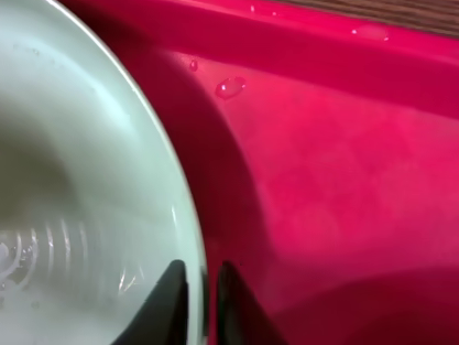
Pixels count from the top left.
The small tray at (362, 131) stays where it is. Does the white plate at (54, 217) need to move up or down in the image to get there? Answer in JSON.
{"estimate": "up"}
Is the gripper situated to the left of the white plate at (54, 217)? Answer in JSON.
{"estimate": false}
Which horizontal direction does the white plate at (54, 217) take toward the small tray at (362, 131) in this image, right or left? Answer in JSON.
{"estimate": "right"}
